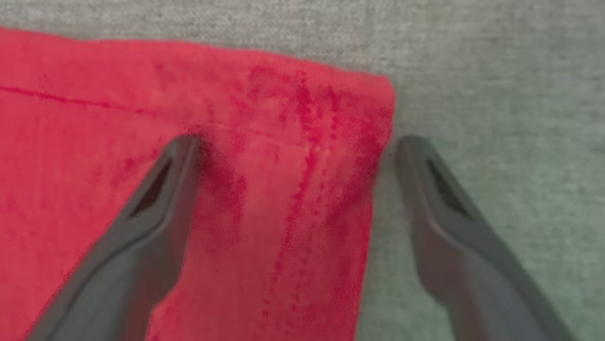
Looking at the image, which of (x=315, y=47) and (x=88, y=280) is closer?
(x=88, y=280)

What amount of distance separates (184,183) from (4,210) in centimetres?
4.8

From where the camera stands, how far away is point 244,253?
103 millimetres

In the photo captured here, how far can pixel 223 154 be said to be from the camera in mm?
103

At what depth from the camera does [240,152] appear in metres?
0.102

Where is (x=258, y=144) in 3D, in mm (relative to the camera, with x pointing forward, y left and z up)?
(101, 9, 6)

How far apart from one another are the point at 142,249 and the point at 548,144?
3.04 inches

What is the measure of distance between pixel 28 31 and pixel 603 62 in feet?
0.409

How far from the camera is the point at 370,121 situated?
99 millimetres

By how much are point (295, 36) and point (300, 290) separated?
0.052 meters

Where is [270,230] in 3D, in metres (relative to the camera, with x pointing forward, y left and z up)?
(0.102, 0.006, -0.012)

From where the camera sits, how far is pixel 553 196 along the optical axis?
3.84 inches

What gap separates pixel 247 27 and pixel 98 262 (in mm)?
57

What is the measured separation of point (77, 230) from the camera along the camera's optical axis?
10.7 cm

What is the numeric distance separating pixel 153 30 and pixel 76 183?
0.037 meters

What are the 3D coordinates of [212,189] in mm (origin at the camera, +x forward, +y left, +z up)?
(104, 19, -4)

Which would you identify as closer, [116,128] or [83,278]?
[83,278]

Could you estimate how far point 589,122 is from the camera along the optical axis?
97mm

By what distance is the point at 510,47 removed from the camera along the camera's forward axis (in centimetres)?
9.9

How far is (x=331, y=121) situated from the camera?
98 mm

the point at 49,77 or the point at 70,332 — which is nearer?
the point at 70,332
